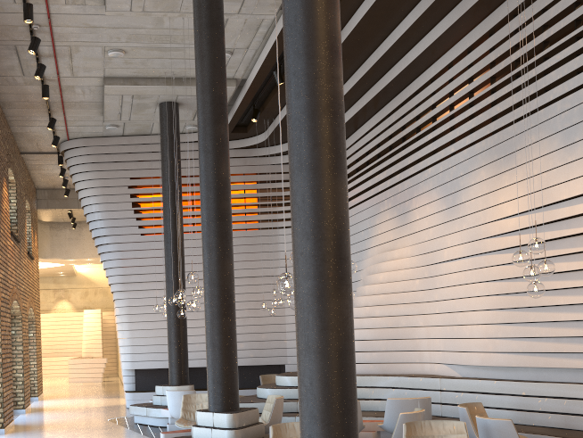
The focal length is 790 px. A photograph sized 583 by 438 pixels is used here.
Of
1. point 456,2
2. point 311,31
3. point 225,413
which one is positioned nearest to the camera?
point 311,31

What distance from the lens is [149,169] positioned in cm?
1771

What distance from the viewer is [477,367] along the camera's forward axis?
34.6 feet

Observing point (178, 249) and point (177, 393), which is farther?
point (178, 249)

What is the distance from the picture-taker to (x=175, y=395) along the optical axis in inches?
477

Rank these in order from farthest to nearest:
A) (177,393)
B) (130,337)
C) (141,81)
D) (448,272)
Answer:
(130,337) → (141,81) → (177,393) → (448,272)

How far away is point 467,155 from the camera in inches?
420

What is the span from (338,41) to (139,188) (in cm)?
1296

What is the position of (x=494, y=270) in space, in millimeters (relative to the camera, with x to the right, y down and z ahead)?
(2513, 660, 10053)

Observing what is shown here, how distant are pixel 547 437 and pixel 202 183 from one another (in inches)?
191

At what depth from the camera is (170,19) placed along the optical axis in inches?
453

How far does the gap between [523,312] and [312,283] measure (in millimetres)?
5423

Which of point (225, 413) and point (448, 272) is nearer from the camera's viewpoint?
point (225, 413)

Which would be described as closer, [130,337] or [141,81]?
[141,81]

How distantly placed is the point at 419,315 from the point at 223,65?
15.8 feet

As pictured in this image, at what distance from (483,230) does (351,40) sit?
11.5ft

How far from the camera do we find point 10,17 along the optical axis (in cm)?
1103

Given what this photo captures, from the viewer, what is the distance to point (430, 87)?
39.8ft

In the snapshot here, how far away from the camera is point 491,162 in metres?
10.1

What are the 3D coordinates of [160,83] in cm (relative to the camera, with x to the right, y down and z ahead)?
(-231, -236, 1396)

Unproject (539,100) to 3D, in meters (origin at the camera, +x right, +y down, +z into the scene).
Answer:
(2.68, -1.26, 9.04)

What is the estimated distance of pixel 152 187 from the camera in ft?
62.7

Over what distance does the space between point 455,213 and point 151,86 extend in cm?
600
